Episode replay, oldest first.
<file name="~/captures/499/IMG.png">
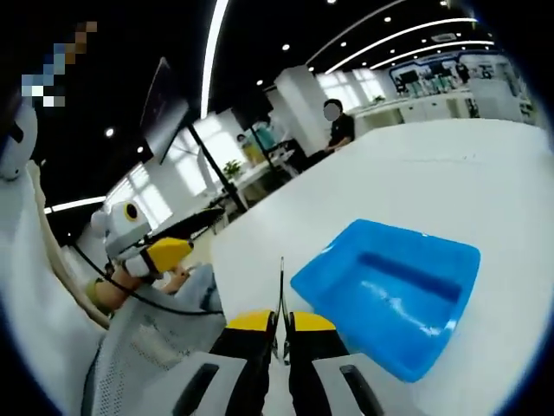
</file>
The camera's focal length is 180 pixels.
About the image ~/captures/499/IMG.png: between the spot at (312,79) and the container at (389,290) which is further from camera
spot at (312,79)
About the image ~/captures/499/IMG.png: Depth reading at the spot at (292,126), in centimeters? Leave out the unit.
414.8
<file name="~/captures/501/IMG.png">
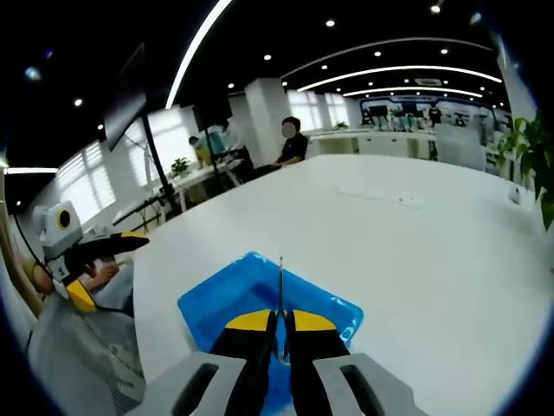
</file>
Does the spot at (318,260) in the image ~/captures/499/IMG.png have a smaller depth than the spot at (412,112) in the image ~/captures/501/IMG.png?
yes
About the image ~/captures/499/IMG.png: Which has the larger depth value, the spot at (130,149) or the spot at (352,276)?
spot at (130,149)
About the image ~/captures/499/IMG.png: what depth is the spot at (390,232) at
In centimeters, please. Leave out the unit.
17.4
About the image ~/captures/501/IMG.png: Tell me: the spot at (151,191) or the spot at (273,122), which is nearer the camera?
spot at (151,191)
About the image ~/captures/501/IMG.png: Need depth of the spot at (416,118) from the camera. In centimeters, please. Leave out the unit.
315.0
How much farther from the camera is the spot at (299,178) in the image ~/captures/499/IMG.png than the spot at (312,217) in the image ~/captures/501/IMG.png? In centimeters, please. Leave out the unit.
36.2
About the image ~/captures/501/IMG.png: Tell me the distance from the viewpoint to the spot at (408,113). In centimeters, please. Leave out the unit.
329.9
